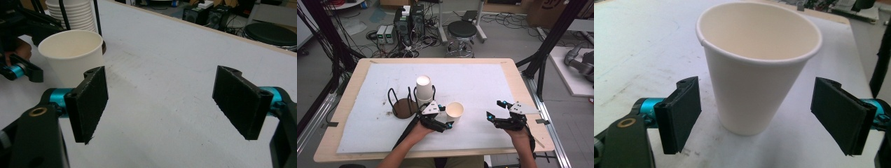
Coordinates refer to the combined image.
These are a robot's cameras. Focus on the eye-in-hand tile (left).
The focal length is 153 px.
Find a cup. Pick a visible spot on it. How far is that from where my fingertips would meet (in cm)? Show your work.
Where the fingertips would meet: at (160, 92), depth ≈ 11.2 cm
Cup: at (71, 52), depth ≈ 22.2 cm
Forward = object depth − fingertip depth = 22.2 − 11.2 = 11.0 cm
Right of the fingertips ≈ -12.1 cm
Down from the fingertips ≈ -5.2 cm
Total distance = √(forward² + right² + down²) = √(11.0² + (-12.1)² + (-5.2)²) = 17.2 cm
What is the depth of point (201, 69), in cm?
30.3
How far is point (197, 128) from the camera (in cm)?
20.4
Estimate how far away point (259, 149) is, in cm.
18.5
